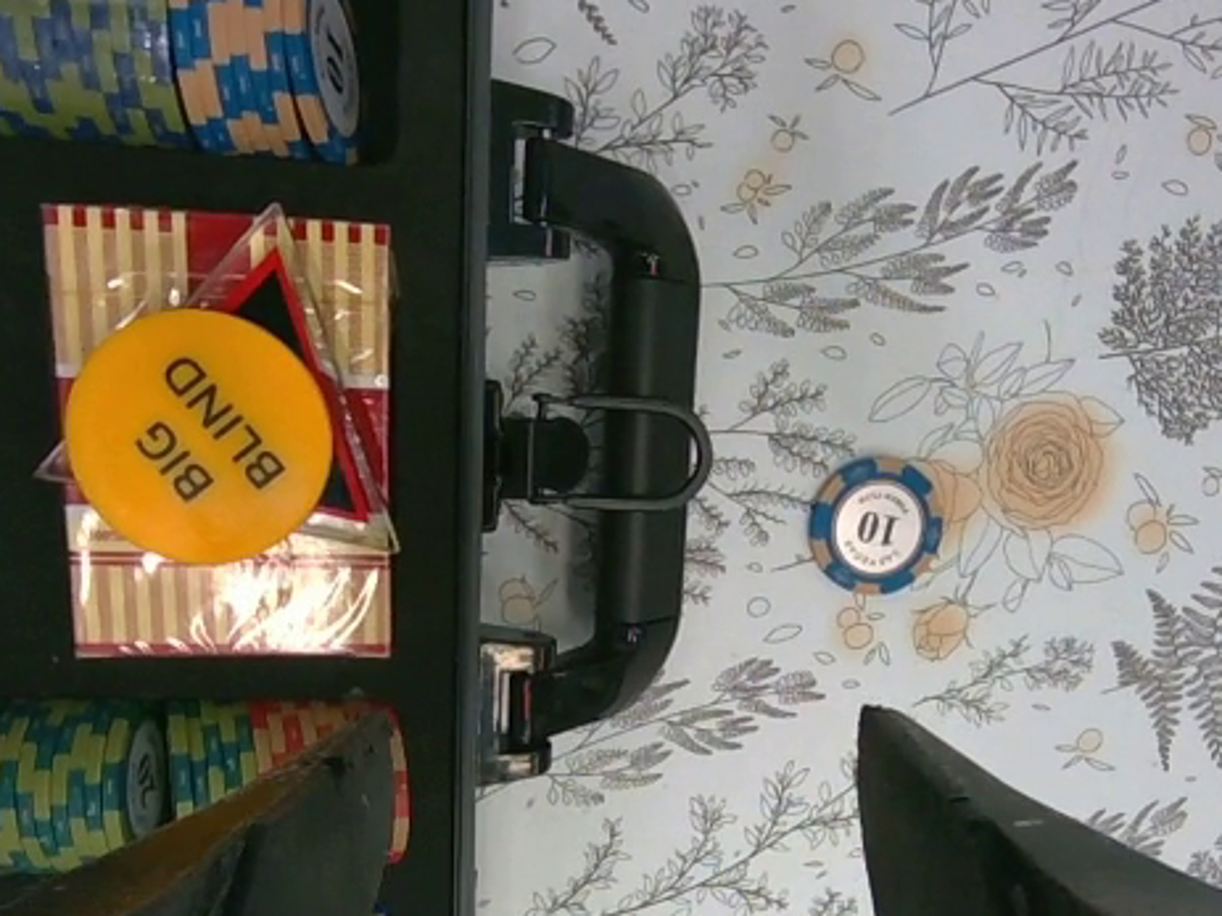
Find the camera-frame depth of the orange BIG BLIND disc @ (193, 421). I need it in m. 0.20 metres
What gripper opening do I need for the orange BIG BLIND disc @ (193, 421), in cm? 5 centimetres
